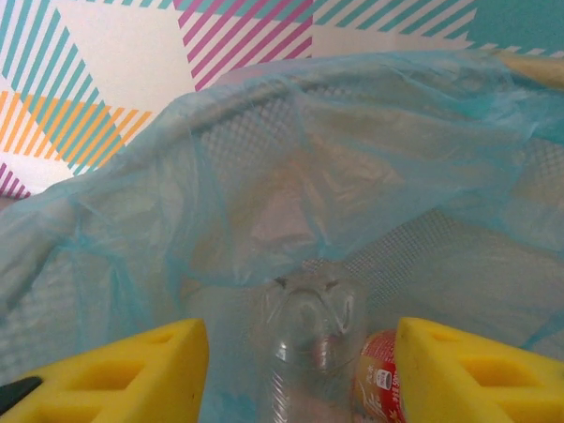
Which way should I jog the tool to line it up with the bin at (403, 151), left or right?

right

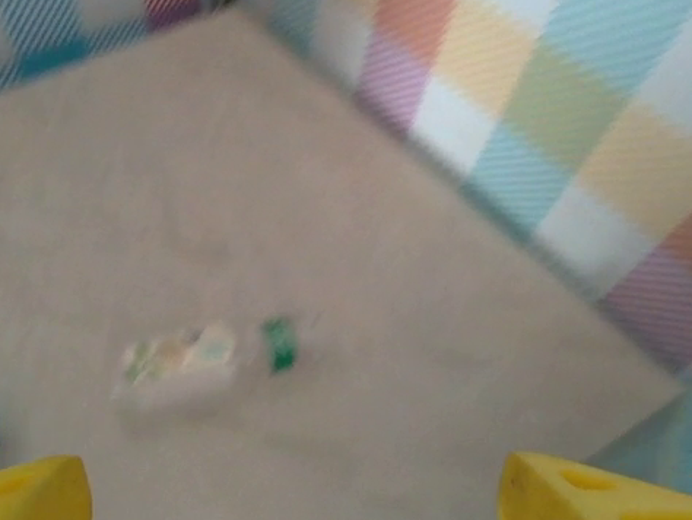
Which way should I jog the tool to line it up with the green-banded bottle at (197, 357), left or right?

left

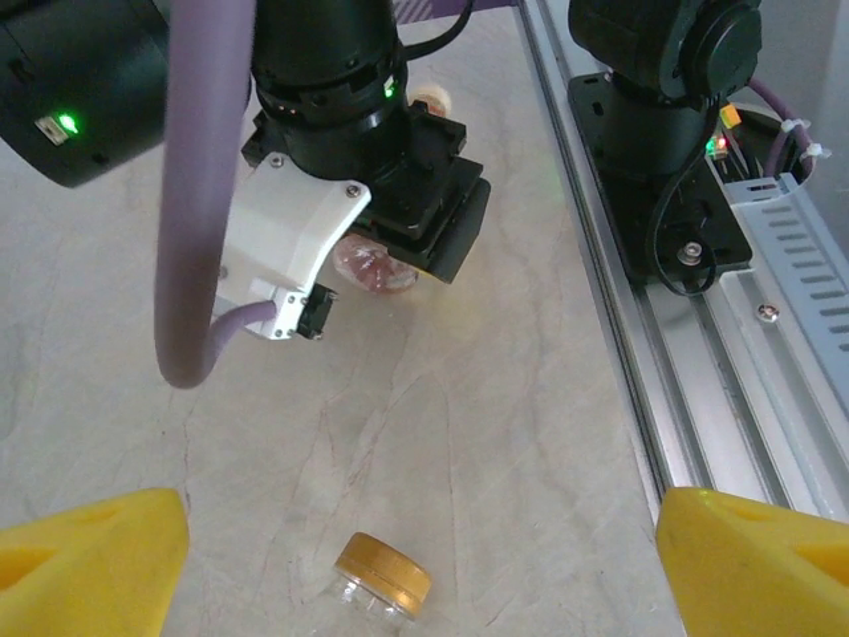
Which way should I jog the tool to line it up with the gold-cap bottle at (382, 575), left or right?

left

